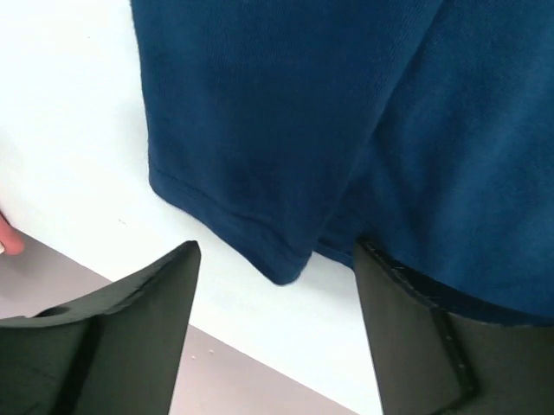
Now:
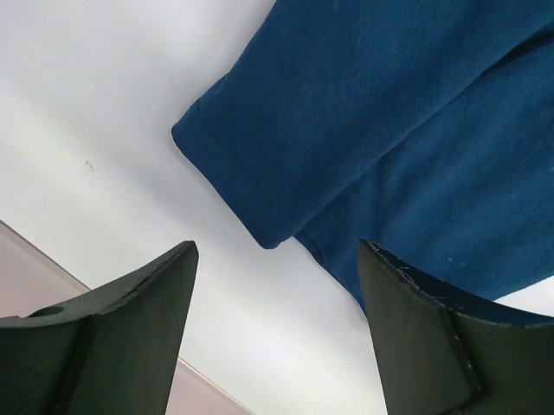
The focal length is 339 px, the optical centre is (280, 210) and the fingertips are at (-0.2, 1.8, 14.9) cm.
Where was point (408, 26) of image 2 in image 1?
out of view
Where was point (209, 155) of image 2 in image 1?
[182, 198]
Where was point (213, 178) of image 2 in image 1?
[202, 218]
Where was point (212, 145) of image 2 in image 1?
[181, 187]
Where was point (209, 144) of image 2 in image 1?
[177, 187]
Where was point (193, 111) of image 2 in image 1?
[150, 158]
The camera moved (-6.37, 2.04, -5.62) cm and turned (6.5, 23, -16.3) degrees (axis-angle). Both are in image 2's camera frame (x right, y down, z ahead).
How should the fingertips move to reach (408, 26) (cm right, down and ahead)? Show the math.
Same point in image 1: out of view, so can't triangulate
Depth by eye ≈ 14.3 cm
Right of the camera ≈ 5.5 cm
Down from the camera ≈ -7.9 cm
Offset = (right, down, depth) - fingertips = (5.5, -7.9, 14.3) - (-0.2, 1.8, 14.9) = (5.7, -9.7, -0.6) cm
Between the fingers? no
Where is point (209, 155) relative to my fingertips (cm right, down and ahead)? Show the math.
Same point in image 1: (182, 198)
Lens distortion: small
Without the rotation = (182, 198) rotated by (-6.5, -23, 16.3) degrees = (11, 182)
Disparity in x = 11 - 209 = -198 px
Pixels from centre = 11 - 280 = -269 px
Depth = (focal length * move right - pixels from centre * move ahead) / disparity = (339 * (-6.37) - (-269) * (-5.62)) / (-198) = (-2159.43 - 1511.78) / (-198) = -3671.21 / (-198) = 18.5 cm
Right of the camera = (x - centre x) * depth / focal length = (209 - 280) * 18.5 / 339 = -3.9 cm
Down from the camera = (y - centre y) * depth / focal length = (155 - 210) * 18.5 / 339 = -3.0 cm
Offset = (right, down, depth) - fingertips = (-3.9, -3.0, 18.5) - (-0.2, 1.8, 14.9) = (-3.7, -4.8, 3.6) cm
Between the fingers? no
